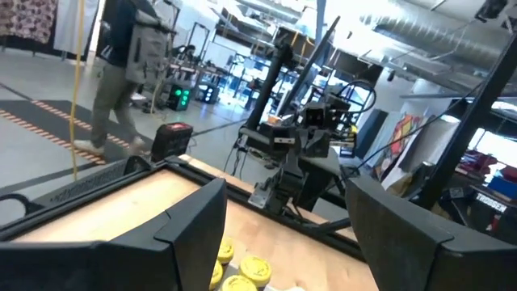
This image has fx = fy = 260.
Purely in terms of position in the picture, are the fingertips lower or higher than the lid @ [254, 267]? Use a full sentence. The fingertips are higher in the picture.
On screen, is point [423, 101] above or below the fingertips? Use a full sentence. Point [423, 101] appears above the fingertips in the photo.
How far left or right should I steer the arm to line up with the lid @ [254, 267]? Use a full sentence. I need to move sideways to line up with the lid @ [254, 267], and the move is 2.1 cm left.
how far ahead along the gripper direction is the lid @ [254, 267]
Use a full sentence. Moving straight along its axis, the tool tip reaches the level of the lid @ [254, 267] after 20.2 cm.
